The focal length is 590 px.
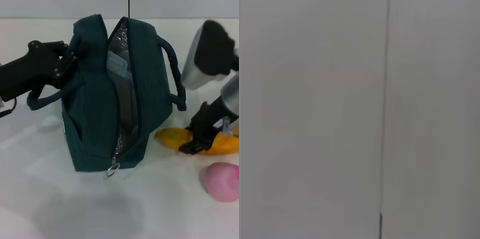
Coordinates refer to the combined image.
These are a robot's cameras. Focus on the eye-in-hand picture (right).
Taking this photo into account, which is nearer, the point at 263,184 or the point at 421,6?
the point at 263,184

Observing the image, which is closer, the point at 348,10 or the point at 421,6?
the point at 348,10

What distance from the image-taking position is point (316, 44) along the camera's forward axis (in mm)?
573

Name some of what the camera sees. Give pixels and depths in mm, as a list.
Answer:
- pale wall [250,81]: 494 mm

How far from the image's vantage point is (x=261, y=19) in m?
0.504

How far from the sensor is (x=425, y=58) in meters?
0.778

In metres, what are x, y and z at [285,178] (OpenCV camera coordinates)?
(-0.069, 0.055, 0.542)

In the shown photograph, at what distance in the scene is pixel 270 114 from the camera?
0.518 m

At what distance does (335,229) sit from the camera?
0.617 metres

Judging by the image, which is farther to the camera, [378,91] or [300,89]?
[378,91]

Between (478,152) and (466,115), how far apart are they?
84 millimetres

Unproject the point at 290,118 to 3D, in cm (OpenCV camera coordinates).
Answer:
(-6.5, 0.0, 54.3)

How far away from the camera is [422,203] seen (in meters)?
0.794

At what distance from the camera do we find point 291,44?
1.769 ft

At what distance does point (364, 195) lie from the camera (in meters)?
0.664

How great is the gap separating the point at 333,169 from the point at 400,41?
19.6 cm

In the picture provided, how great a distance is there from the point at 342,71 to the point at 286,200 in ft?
0.498

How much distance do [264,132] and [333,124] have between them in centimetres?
10.9
